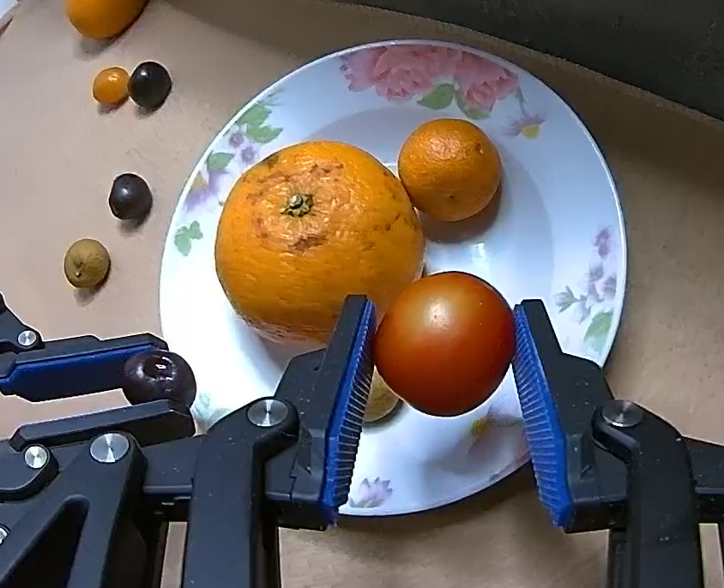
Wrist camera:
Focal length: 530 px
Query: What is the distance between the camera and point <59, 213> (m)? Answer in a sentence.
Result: That's 0.306 m.
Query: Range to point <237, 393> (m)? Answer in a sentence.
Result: The camera is 0.202 m from point <237, 393>.
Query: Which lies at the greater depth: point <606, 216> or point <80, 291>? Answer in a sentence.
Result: That's point <80, 291>.
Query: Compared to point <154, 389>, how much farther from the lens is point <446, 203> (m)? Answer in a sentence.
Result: It's 0.029 m farther away.
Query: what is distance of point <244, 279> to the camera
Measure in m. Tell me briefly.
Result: Somewhere near 0.167 m.
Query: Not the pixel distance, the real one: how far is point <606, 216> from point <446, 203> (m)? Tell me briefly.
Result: Roughly 0.055 m.
